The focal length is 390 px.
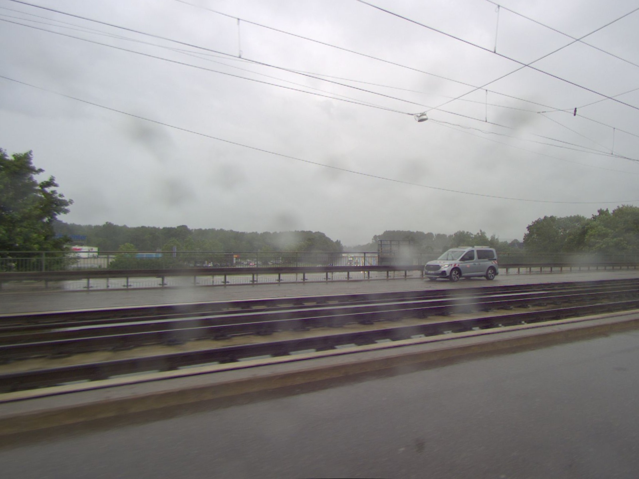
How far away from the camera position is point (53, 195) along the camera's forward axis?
2259 centimetres

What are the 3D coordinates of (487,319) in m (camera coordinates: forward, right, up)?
(7.17, 3.16, -1.45)

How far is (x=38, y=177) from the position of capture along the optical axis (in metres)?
22.4

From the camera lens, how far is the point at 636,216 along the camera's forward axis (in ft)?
167

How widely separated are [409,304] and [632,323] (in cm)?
437

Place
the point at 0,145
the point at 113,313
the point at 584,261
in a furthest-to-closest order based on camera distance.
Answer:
the point at 584,261
the point at 0,145
the point at 113,313

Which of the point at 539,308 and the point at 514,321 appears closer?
the point at 514,321

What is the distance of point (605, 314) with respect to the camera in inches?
299

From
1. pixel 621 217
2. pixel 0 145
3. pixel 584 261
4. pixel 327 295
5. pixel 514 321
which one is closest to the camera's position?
pixel 514 321

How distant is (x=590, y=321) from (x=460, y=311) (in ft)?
8.07

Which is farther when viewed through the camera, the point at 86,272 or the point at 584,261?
the point at 584,261

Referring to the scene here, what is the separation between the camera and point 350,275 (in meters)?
20.6

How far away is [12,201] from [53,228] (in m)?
2.95

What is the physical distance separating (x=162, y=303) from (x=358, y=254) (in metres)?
18.0

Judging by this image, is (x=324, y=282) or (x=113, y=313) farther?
(x=324, y=282)

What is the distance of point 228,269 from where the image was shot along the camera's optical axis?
18.4 meters

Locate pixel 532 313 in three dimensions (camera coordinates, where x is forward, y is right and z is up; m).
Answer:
(7.81, 4.41, -1.48)

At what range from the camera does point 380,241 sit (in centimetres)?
5266

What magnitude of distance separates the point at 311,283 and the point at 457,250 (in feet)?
29.2

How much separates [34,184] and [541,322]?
2482 centimetres

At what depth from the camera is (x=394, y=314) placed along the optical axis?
25.8ft

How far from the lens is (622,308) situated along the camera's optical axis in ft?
26.7

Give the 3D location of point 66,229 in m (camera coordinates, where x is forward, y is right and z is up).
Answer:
(24.76, -15.12, 0.58)
